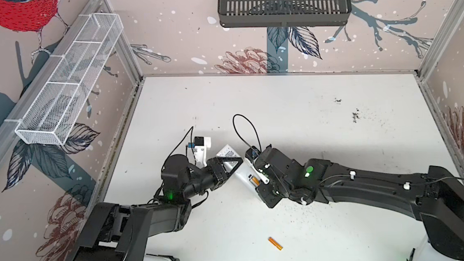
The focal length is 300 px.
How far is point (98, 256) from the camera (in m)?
0.440
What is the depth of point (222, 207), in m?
0.895
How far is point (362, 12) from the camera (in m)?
1.087
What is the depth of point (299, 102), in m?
1.159
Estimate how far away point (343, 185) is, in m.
0.549
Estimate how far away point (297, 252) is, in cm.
81.8
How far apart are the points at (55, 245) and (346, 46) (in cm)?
115.2
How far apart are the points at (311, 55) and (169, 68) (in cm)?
59.9
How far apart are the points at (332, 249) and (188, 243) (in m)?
0.396
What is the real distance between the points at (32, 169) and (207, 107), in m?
0.569
